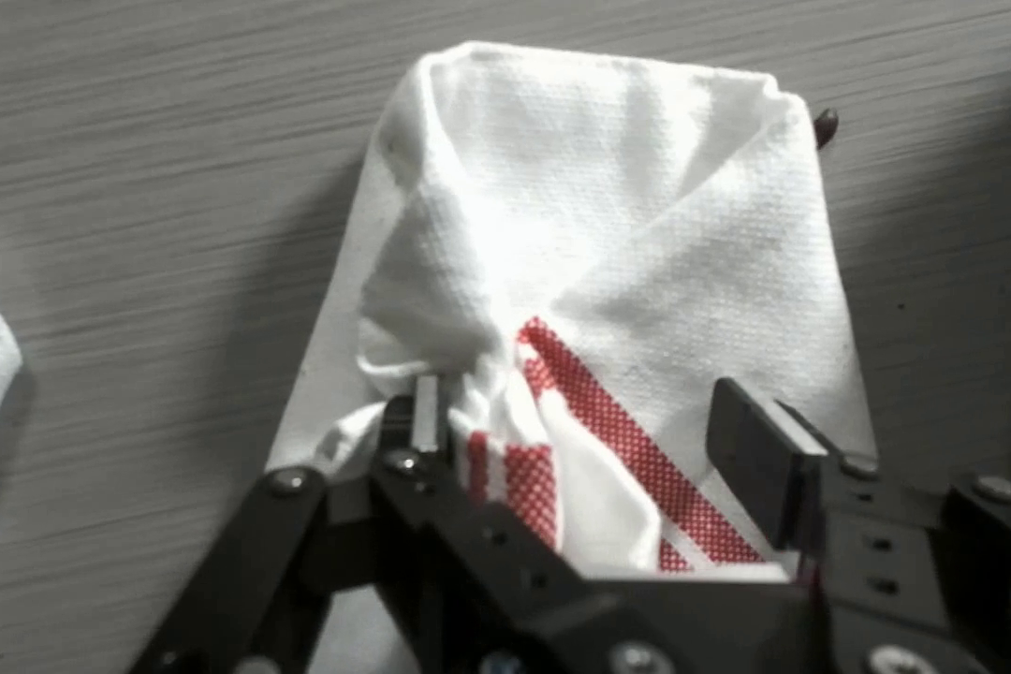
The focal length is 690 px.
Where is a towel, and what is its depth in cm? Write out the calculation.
Location: (586, 268)
Edges: (348, 221), (861, 383)
Span in pixels = sqrt((861 - 348)**2 + (383 - 221)**2) = 538 px
True span ~ 13.2 cm
Distance from the camera = focal length * true span / span in pixels = 690 * 13.2 / 538 = 16.9 cm
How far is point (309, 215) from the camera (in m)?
0.173
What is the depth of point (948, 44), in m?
0.170
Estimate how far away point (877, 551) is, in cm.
9.2
